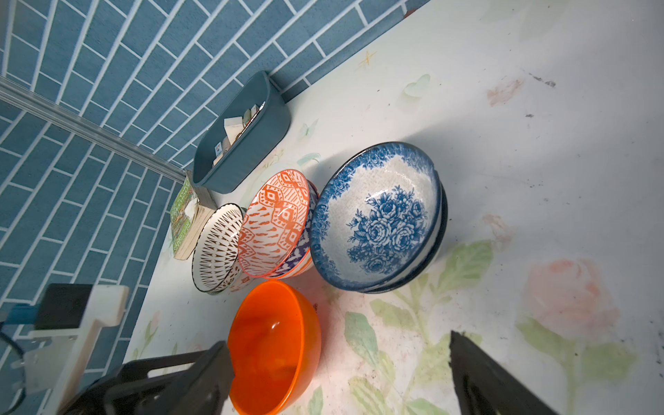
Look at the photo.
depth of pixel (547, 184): 188 mm
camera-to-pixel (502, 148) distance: 218 mm
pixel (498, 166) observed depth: 214 mm
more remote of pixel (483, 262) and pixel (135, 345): Pixel (135, 345)
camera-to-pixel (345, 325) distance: 245 mm
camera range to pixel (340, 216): 239 mm
